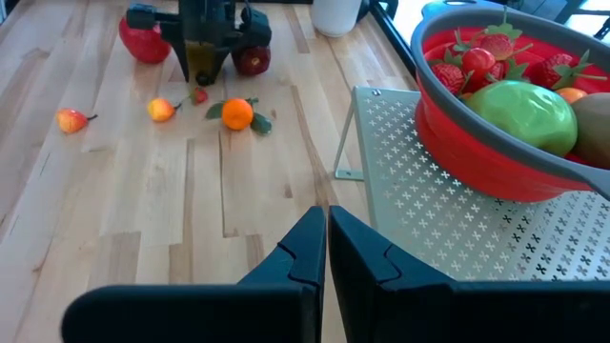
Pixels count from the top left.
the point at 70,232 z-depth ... 330 millimeters.
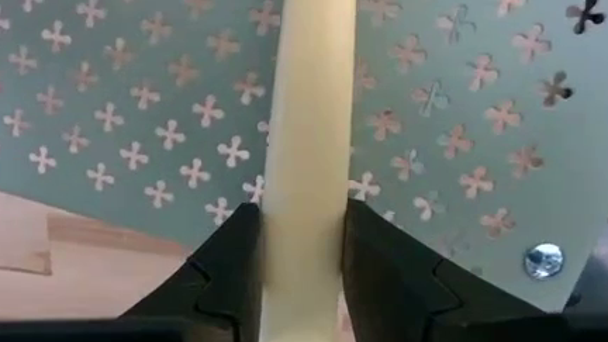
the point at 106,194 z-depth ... 114 millimeters.
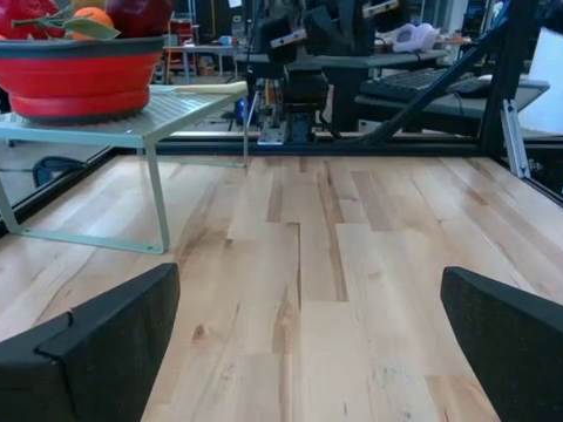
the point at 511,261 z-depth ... 459 millimeters.
